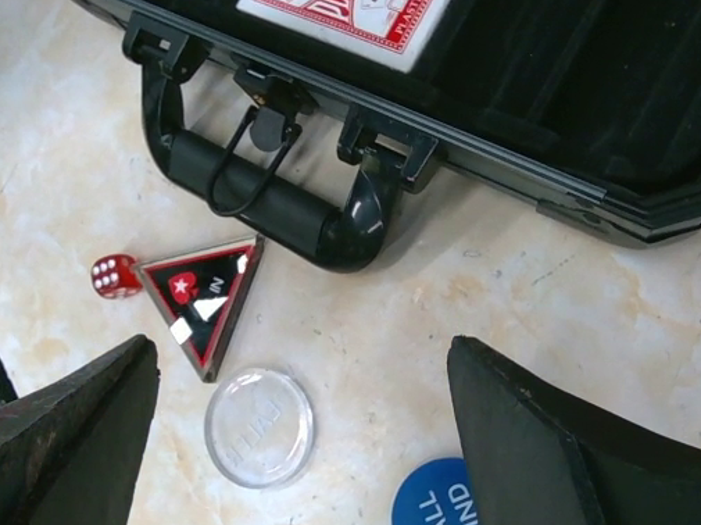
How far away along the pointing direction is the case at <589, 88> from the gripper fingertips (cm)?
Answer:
11.1
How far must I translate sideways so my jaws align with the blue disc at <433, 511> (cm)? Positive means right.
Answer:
4.5
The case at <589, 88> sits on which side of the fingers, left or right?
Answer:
right
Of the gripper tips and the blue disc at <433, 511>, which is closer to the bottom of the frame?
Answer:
the blue disc at <433, 511>
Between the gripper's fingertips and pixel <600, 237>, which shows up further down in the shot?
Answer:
the gripper's fingertips
